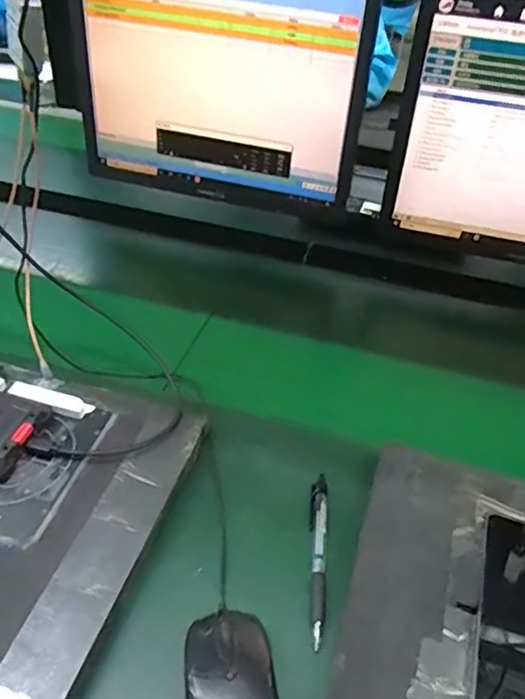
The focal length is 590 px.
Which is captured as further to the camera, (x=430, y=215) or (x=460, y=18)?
(x=430, y=215)

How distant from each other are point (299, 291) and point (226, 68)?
1.013ft

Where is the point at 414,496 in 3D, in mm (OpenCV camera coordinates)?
(122, 119, 481)

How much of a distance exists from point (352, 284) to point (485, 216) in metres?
0.204

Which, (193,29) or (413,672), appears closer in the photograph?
(413,672)

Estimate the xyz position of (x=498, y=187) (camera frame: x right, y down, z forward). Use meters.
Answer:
(0.272, -0.188, 0.672)

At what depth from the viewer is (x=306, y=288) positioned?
83.6cm

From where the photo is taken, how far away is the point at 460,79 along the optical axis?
60.5 cm

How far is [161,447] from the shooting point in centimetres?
50.3

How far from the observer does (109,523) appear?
0.454 m

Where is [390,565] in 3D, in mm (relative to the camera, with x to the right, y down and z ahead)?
(94, 157, 438)

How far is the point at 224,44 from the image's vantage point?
2.122 ft

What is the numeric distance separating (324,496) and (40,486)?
22.7 cm

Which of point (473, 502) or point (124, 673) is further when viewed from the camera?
point (473, 502)

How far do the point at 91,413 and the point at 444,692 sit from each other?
340 mm

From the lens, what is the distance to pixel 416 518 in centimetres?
46.7

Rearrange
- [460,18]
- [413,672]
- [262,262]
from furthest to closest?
[262,262]
[460,18]
[413,672]

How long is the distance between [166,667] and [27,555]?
0.408 ft

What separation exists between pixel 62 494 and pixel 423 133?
0.519 metres

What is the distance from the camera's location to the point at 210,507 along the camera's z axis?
491 mm

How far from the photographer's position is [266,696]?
1.265ft

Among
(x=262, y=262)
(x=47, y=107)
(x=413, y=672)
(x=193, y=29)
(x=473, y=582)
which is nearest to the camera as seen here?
(x=413, y=672)

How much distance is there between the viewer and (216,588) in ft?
1.473
